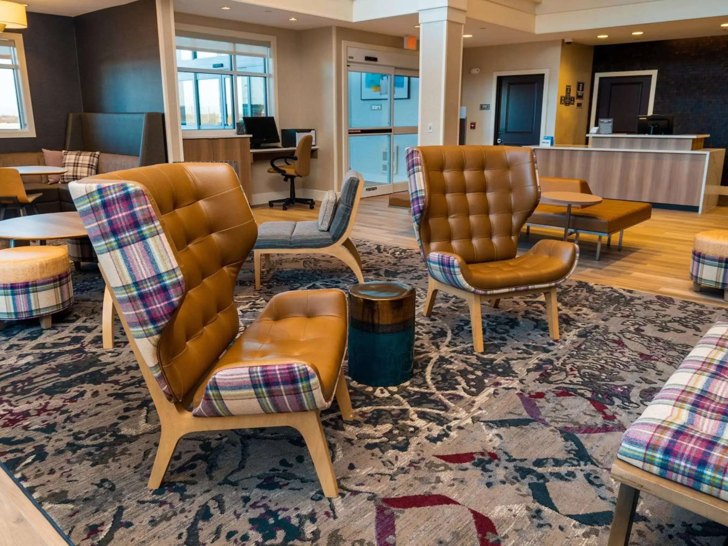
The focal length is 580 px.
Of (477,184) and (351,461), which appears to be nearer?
(351,461)

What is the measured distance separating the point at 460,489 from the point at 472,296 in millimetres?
1361

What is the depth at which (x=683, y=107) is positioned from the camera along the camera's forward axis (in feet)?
33.1

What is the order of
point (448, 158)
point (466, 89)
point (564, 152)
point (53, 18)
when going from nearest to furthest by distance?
point (448, 158) → point (53, 18) → point (564, 152) → point (466, 89)

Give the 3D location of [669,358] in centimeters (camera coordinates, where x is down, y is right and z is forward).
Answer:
(46, 163, 308)

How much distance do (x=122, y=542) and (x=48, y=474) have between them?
0.54 meters

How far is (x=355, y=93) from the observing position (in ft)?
29.8

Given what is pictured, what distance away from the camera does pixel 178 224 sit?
1.90 metres

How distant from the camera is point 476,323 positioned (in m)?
3.17

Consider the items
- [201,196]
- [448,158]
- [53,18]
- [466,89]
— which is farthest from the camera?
[466,89]

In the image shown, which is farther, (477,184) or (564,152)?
(564,152)

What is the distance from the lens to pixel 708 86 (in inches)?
385

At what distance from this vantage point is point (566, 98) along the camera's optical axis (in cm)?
1026

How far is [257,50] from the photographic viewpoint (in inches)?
330

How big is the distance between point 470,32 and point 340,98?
7.40 ft

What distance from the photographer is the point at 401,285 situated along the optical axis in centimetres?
285

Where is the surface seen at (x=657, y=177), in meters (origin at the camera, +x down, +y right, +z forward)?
(-1.32, 4.03, 7.97)

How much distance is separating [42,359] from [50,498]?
1336mm

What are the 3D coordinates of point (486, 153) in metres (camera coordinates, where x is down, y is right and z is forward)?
(-0.76, 0.78, 3.68)

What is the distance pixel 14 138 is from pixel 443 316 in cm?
625

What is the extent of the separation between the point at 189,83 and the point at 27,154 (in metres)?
2.22

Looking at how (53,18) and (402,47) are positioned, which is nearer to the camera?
(53,18)

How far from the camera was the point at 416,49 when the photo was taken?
10.1 metres
